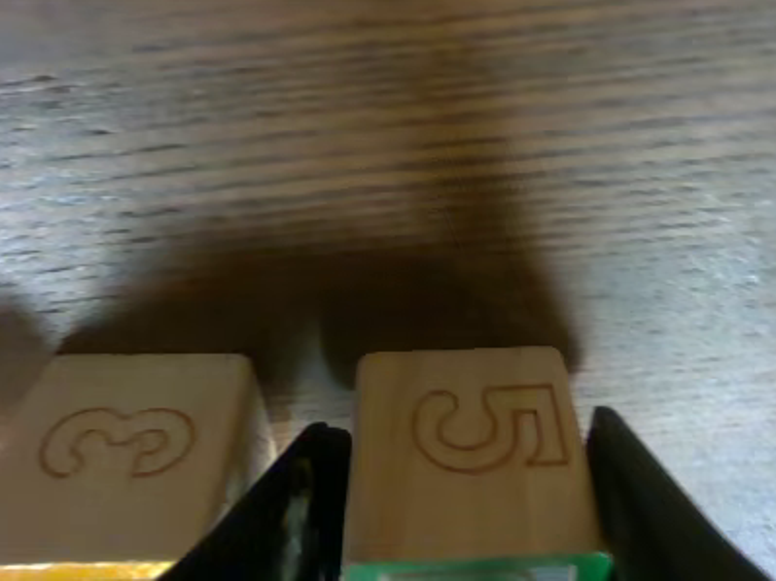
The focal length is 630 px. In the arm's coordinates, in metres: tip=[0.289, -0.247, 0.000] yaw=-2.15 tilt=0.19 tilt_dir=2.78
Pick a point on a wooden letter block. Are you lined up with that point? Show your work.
Wooden letter block: at (471, 500)
Spot straight below the gripper: (435, 403)
Offset right in the picture: about 0.004 m
Offset up in the picture: about 0.014 m, after correcting for the viewing angle (in raw pixels, the point is below the landing spot)
Picture right, in the arm's axes = (cos(yaw), sin(yaw)) = (cos(-2.15), sin(-2.15)) = (-0.547, -0.837)
Picture up, in the arm's axes = (-sin(yaw), cos(yaw)) = (0.837, -0.547)
Move = offset right * picture right + offset up * picture up = 0.004 * (-0.547, -0.837) + 0.014 * (0.837, -0.547) = (0.010, -0.011) m
Goal = tip + move = (0.289, -0.247) + (0.010, -0.011) = (0.299, -0.258) m
Distance to move = sqrt(0.010^2 + (-0.011)^2) = 0.015 m
Lined up (within 0.02 m)? 0.015 < 0.02, so yes
